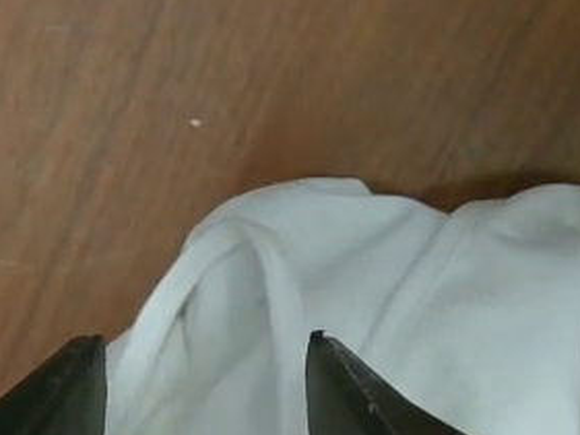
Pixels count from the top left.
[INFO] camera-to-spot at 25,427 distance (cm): 9.4
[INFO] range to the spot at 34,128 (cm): 20.7
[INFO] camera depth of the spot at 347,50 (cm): 20.8
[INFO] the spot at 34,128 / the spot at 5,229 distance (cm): 2.8
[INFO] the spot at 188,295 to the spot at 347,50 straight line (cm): 7.3
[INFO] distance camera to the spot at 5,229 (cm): 21.1
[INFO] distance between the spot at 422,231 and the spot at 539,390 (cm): 4.4
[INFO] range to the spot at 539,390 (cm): 17.2
